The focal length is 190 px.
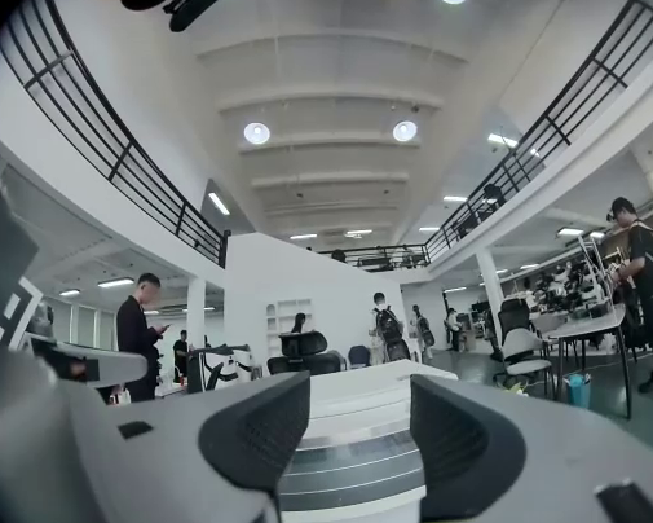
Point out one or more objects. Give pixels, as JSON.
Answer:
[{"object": "oven", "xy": [352, 462]}]

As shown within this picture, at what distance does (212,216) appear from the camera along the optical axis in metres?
7.186

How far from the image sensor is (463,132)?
12.099 feet

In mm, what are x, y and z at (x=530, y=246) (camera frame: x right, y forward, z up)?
(5894, 3874, 583)

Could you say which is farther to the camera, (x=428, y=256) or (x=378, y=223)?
(x=378, y=223)

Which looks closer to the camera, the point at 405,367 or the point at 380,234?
the point at 405,367

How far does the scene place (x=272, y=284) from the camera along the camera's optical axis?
14.323ft

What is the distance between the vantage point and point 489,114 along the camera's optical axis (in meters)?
2.908

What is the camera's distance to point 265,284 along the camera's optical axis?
4372 mm

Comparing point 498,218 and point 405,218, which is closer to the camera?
point 498,218

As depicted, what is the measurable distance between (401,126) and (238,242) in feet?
15.305

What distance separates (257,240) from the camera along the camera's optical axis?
488.1cm

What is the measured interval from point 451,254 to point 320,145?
16.537ft

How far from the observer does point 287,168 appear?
647.5 cm

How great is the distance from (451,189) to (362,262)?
14.439 ft

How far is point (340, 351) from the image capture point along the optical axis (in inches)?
150.33

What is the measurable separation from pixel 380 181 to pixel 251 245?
16.662 ft

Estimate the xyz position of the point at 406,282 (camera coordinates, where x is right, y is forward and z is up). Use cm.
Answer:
(263.4, 604.1, -68.9)
